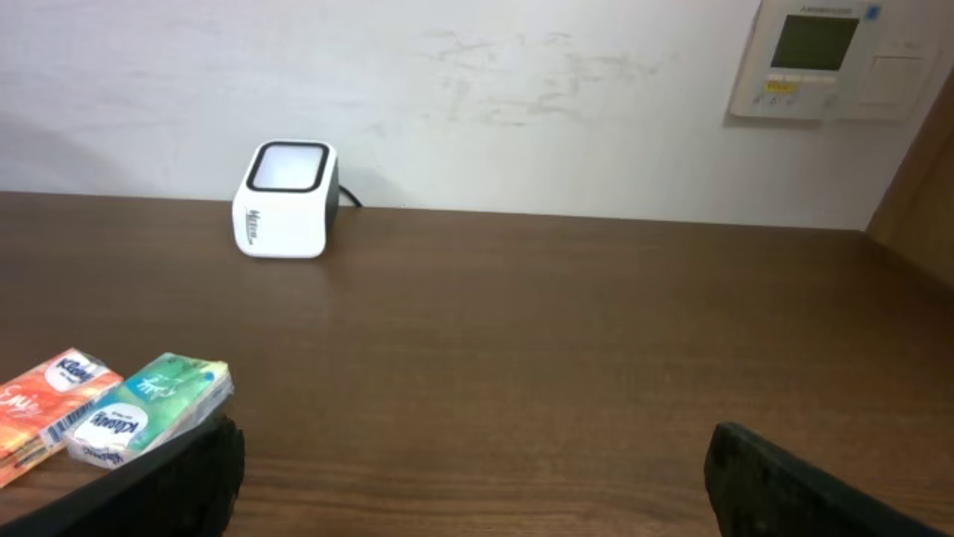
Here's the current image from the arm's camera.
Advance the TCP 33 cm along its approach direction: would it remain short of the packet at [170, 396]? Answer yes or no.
no
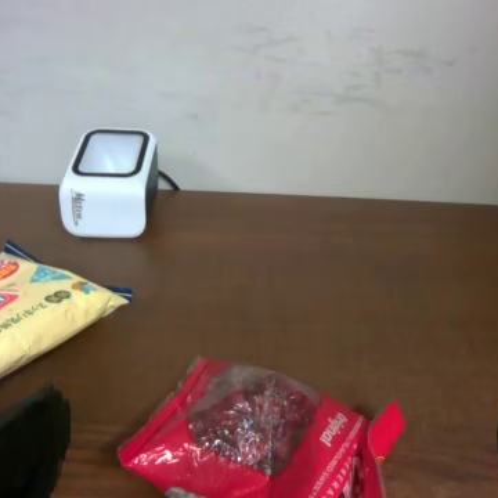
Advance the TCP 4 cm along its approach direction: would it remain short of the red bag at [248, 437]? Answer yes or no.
yes
